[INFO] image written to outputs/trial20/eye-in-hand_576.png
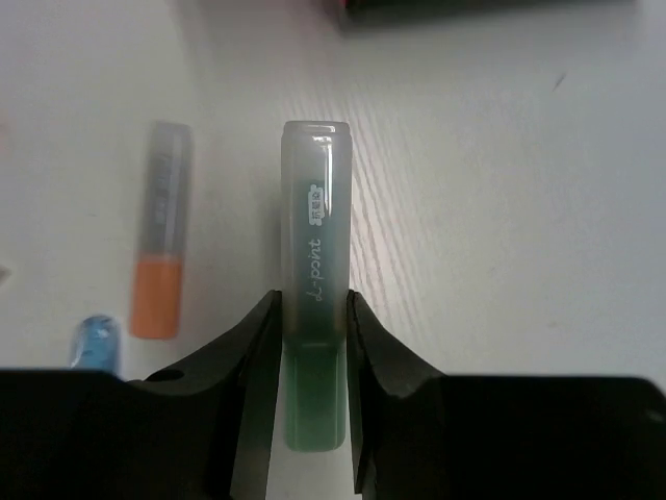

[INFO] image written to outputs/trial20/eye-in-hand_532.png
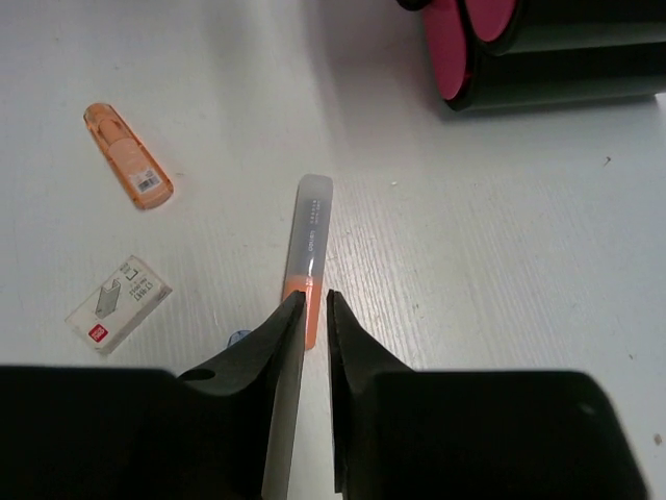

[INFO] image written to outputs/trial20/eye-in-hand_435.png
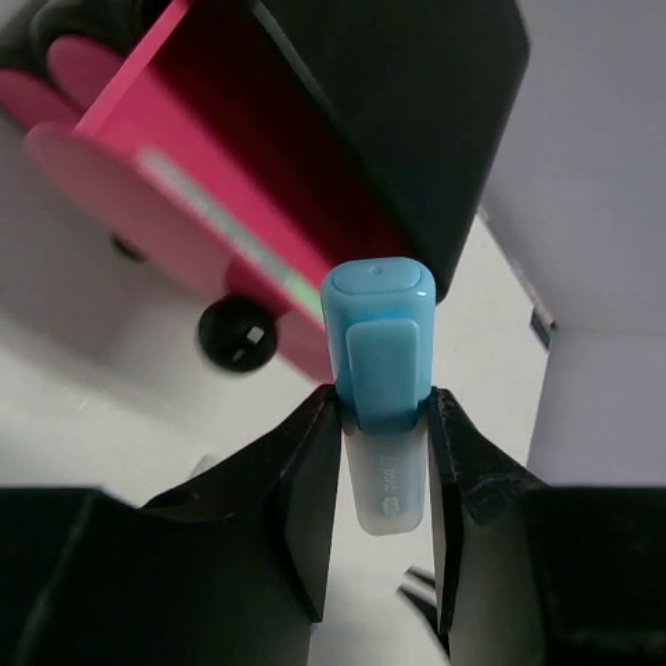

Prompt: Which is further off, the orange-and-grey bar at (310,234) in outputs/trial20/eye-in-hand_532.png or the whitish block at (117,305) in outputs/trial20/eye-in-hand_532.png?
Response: The orange-and-grey bar is further away.

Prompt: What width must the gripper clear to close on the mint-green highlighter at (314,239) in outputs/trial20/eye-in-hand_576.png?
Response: Approximately 22 mm.

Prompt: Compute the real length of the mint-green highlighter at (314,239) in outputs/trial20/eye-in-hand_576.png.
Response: That's around 114 mm.

